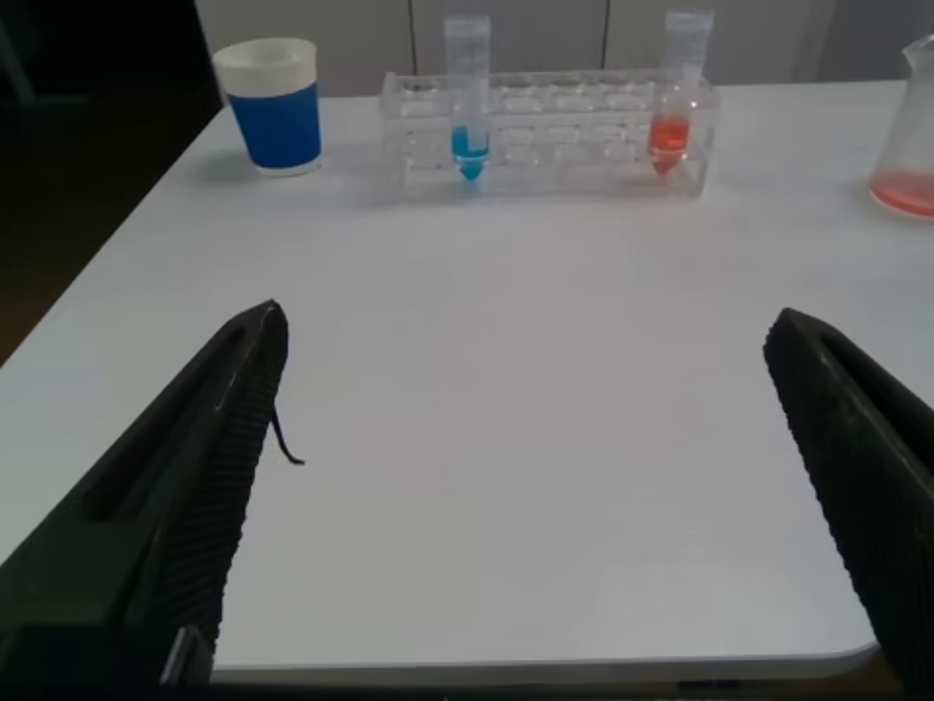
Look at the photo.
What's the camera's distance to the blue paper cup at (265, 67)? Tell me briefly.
The camera is separated from the blue paper cup at (265, 67) by 45.6 cm.
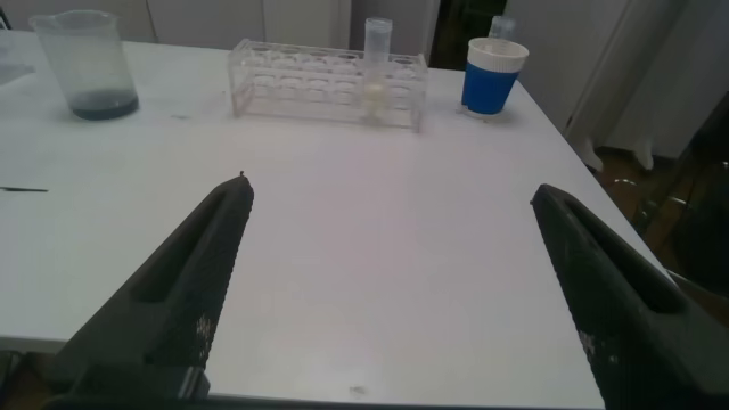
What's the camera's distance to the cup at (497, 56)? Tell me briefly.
The camera is separated from the cup at (497, 56) by 45.4 cm.
